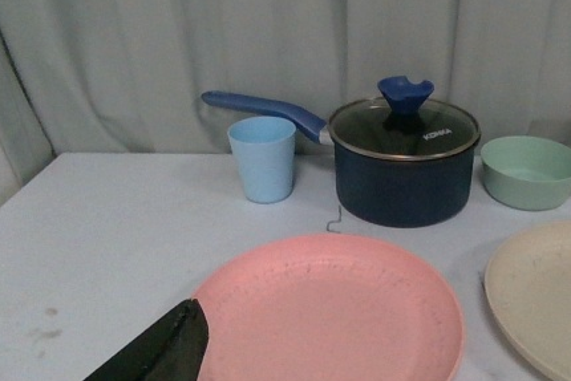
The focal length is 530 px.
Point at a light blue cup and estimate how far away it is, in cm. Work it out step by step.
Position in the image: (262, 140)
Endpoints: (261, 117), (261, 202)
Size in pixels = 202 - 117 = 85 px
True size ≈ 10.1 cm
Depth = focal length * true size / size in pixels = 530 * 10.1 / 85 = 63.0 cm
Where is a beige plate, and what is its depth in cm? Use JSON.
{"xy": [569, 284], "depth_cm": 49.2}
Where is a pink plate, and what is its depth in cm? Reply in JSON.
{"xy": [336, 344], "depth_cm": 43.2}
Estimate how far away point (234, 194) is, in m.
0.636
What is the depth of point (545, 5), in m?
0.596
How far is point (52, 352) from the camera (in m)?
0.428
